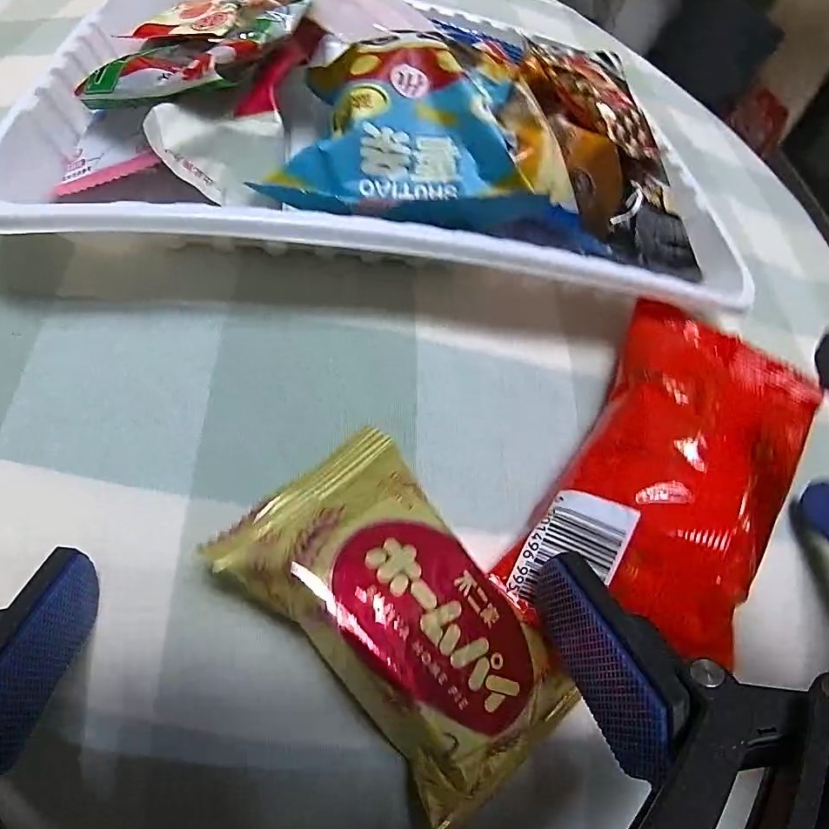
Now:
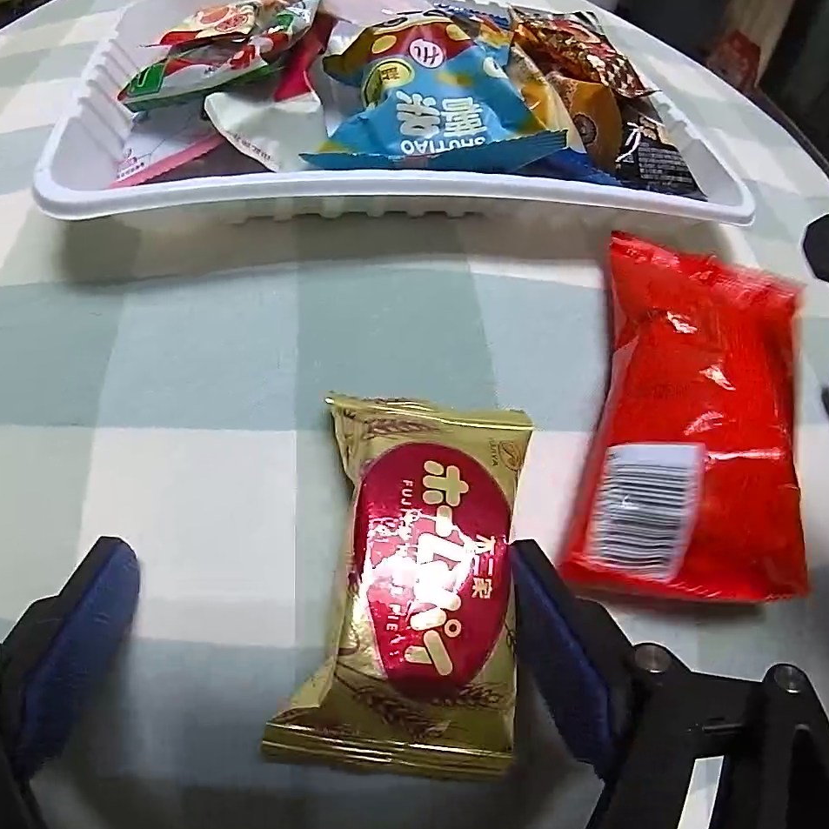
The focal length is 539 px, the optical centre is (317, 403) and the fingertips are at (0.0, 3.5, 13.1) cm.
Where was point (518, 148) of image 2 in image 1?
[491, 205]
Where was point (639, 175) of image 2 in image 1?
[633, 242]
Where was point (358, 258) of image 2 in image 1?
[298, 306]
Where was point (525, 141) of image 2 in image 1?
[500, 198]
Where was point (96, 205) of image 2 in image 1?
[19, 220]
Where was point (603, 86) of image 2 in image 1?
[608, 140]
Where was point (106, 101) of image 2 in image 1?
[67, 93]
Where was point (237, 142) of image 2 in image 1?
[177, 163]
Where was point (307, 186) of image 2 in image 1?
[242, 226]
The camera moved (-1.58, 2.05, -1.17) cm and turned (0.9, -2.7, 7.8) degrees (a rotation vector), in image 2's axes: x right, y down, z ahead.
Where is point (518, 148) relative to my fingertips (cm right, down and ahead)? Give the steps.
In image 1: (491, 205)
Lens distortion: too large to triangulate
Depth by eye: about 14.8 cm
Right of the camera: about 6.4 cm
Down from the camera: about -8.1 cm
From the fingertips = (right, down, depth) - fingertips = (6.4, -8.1, 14.8) - (0.0, 3.5, 13.1) = (6.4, -11.6, 1.7) cm
Between the fingers? no
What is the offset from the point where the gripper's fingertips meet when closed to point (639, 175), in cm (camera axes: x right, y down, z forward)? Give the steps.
In image 1: (633, 242)
Lens distortion: too large to triangulate
Depth by eye: about 18.2 cm
Right of the camera: about 13.6 cm
Down from the camera: about -9.6 cm
From the fingertips = (right, down, depth) - fingertips = (13.6, -9.6, 18.2) - (0.0, 3.5, 13.1) = (13.6, -13.1, 5.1) cm
Between the fingers? no
